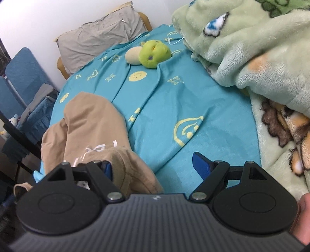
How far off is the sweatshirt located at <91, 120> from whoever took this picture?
A. 153 millimetres B. 336 millimetres C. 227 millimetres
B
distance the pale green fleece blanket located at <252, 48> and the sweatshirt located at <91, 120>
A. 757 millimetres B. 373 millimetres C. 1534 millimetres D. 184 millimetres
B
How far does the camera sit from the pale green fleece blanket located at <252, 48>?
A. 167 millimetres B. 334 millimetres C. 84 millimetres D. 668 millimetres
A
Please tell me the depth of the sheet located at <174, 100> as seen from the camera.
A. 340 millimetres B. 781 millimetres C. 225 millimetres D. 515 millimetres
A
Point <229, 100> vs point <261, 155>, which is nearer the lens?
A. point <261, 155> B. point <229, 100>
A
Checking: how far is the sheet located at <174, 100> from point <229, 100>?
A. 129 millimetres B. 198 millimetres
A
